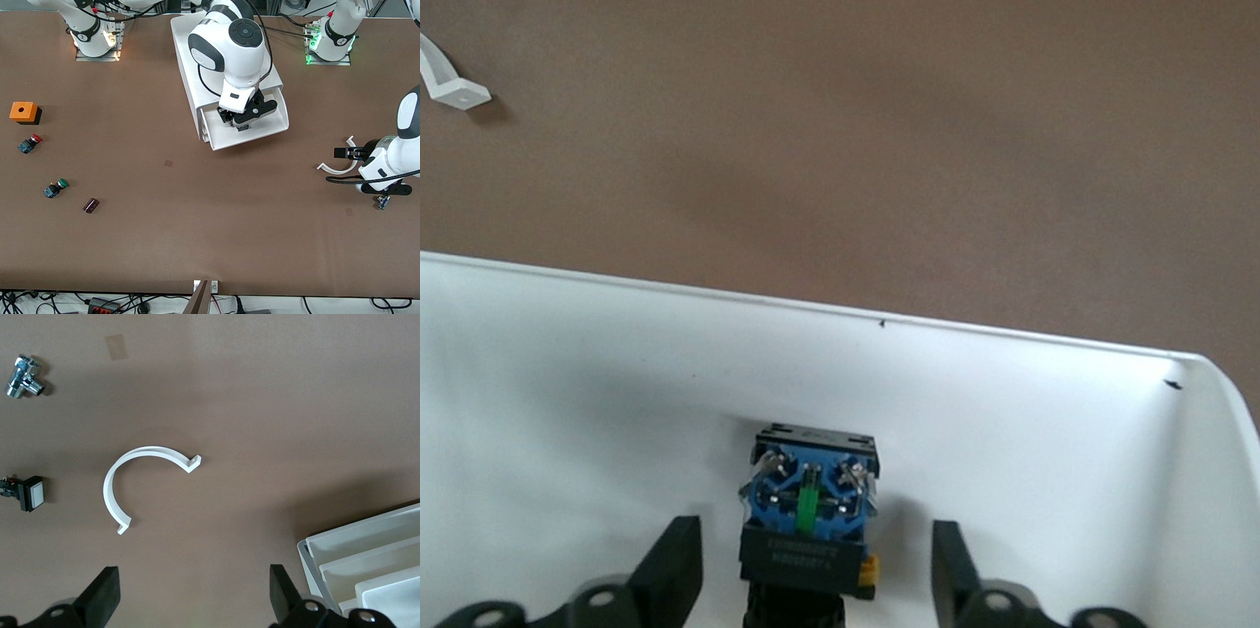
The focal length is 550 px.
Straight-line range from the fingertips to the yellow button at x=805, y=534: one inch.
